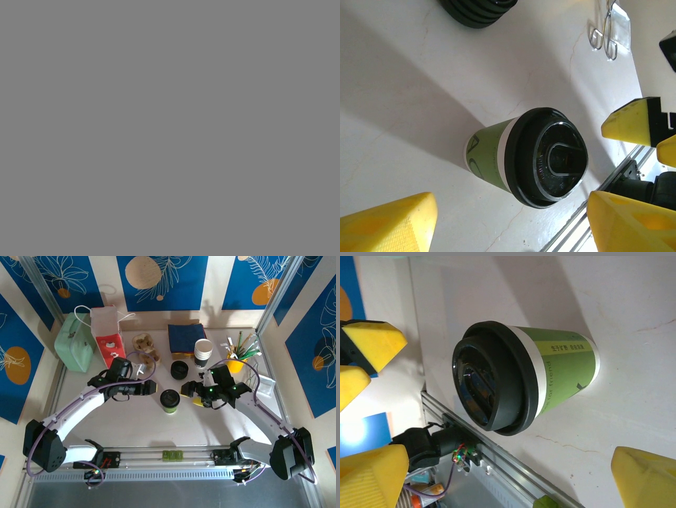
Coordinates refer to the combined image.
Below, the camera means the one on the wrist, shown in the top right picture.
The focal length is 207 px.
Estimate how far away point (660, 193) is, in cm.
37.4
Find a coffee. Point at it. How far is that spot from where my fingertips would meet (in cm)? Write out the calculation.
Where the fingertips would meet: pixel (511, 202), depth ≈ 9.4 cm
Coffee: pixel (521, 158), depth ≈ 16.0 cm
Ahead = object depth - fingertip depth = 16.0 - 9.4 = 6.6 cm
Right of the fingertips ≈ 0.9 cm
Down from the fingertips ≈ -1.0 cm
Straight-line distance = sqrt(ahead^2 + right^2 + down^2) = sqrt(6.6^2 + 0.9^2 + (-1.0)^2) = 6.7 cm
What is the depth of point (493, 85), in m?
0.292
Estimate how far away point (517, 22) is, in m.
0.329
